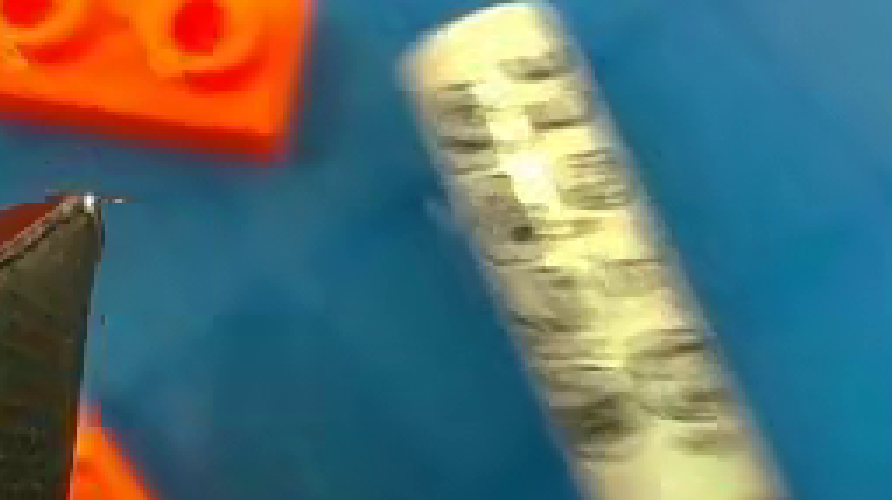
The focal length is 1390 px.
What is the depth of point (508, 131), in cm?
12.6
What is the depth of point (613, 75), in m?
0.140
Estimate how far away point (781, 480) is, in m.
0.125
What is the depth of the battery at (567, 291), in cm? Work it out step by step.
Actual span ≈ 1.6 cm
Opposite edges: (505, 321), (667, 246)
Apparent span = √((667 − 505)² + (321 − 246)²) = 179 px
Distance = focal length × actual span / apparent span = 1390 × 1.6 / 179 = 12.4 cm
